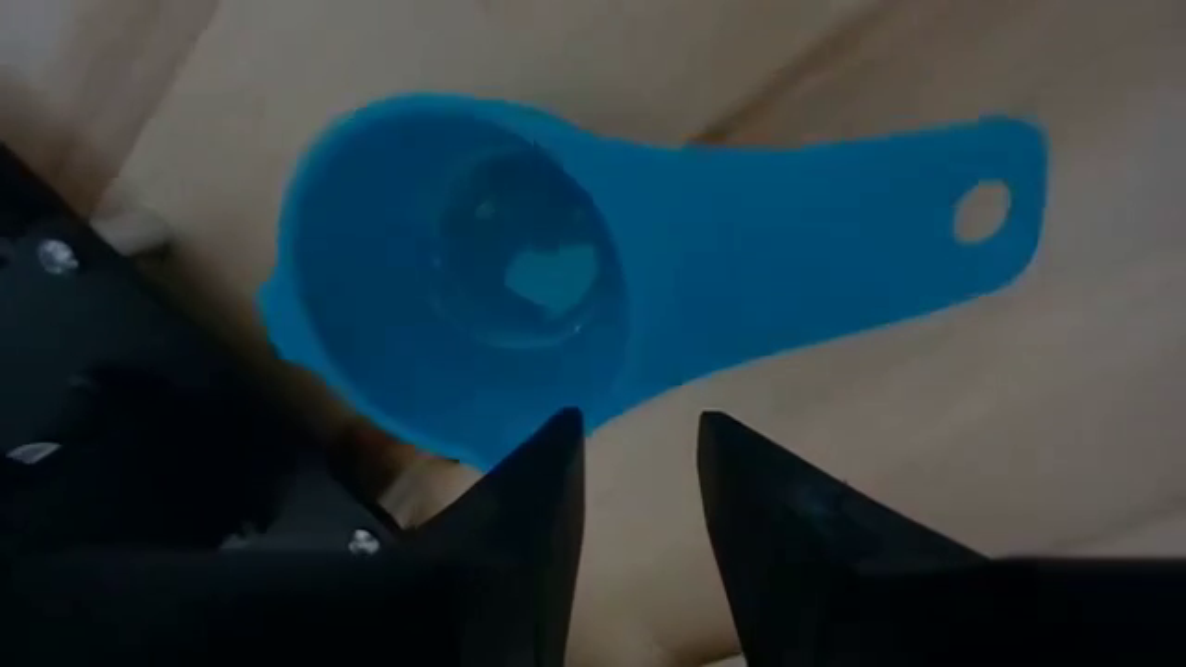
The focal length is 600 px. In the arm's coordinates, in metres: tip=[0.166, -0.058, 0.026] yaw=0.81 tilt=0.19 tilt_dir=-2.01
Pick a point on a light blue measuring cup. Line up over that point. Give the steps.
Light blue measuring cup: pixel (480, 260)
Going straight down, the gripper lands at: (670, 346)
Error right in the picture ≈ -0.044 m
Error up in the picture ≈ 0.023 m
Picture right, in the arm's axes = (cos(yaw), sin(yaw)) = (cos(0.81), sin(0.81)) = (0.689, 0.724)
Picture up, in the arm's axes = (-sin(yaw), cos(yaw)) = (-0.724, 0.689)
Move = error right · picture right + error up · picture up = -0.044 · (0.689, 0.724) + 0.023 · (-0.724, 0.689) = (-0.047, -0.016) m
Target = tip + move = (0.166, -0.058) + (-0.047, -0.016) = (0.119, -0.074) m
Length of the move = √((-0.047)² + (-0.016)²) = 0.050 m
Lined up before the move (within 0.02 m)? 0.050 ≥ 0.02, so no
